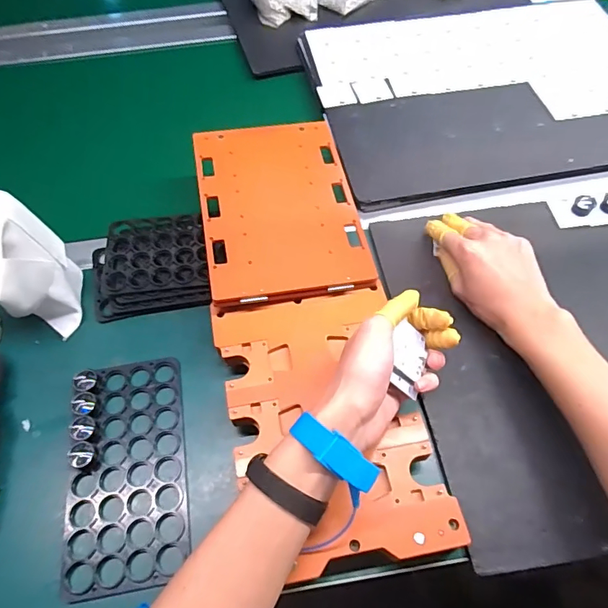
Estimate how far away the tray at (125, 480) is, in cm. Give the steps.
Edges: (128, 363), (128, 592)
True size ≈ 20.1 cm
Size in pixels = 592 − 363 = 229 px
Focal length ≈ 460 px
Distance = focal length × true size / size in pixels = 460 × 20.1 / 229 = 40.4 cm
